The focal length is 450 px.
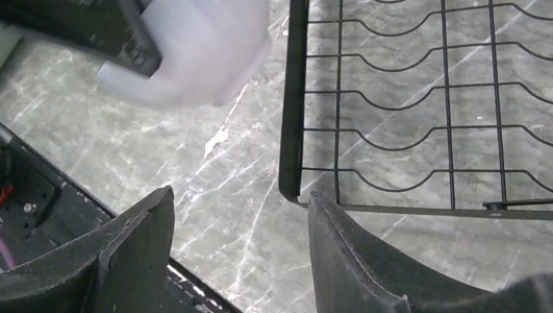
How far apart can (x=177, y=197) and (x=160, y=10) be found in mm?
284

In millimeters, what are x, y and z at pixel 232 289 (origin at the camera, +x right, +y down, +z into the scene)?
(-41, 123, 420)

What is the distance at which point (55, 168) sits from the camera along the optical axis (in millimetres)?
526

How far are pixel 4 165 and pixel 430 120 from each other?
477 millimetres

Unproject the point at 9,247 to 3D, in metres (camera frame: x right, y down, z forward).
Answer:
(-0.310, 0.106, 0.512)

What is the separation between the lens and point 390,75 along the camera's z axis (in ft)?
1.376

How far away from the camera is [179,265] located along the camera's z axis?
1.455 feet

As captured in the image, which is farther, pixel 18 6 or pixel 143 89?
pixel 143 89

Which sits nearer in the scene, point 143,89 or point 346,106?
point 143,89

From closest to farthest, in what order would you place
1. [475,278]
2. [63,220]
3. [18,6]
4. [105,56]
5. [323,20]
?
1. [18,6]
2. [105,56]
3. [475,278]
4. [323,20]
5. [63,220]

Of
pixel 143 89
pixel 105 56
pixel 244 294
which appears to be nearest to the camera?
pixel 105 56

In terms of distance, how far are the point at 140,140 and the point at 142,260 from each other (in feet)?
1.334

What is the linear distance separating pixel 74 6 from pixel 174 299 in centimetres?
32.0

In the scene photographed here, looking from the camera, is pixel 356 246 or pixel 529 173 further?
pixel 529 173

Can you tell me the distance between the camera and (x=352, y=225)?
10.8 cm

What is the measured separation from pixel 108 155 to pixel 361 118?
0.282 m

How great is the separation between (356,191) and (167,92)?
22.7 centimetres

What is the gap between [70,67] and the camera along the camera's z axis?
1.818ft

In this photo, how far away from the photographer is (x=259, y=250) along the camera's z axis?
42.1 centimetres

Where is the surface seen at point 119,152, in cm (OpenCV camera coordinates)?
(-17.6, -0.4, 49.8)

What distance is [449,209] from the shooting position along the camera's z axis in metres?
0.370

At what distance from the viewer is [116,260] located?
8.8 centimetres

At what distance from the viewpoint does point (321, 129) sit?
0.400 m
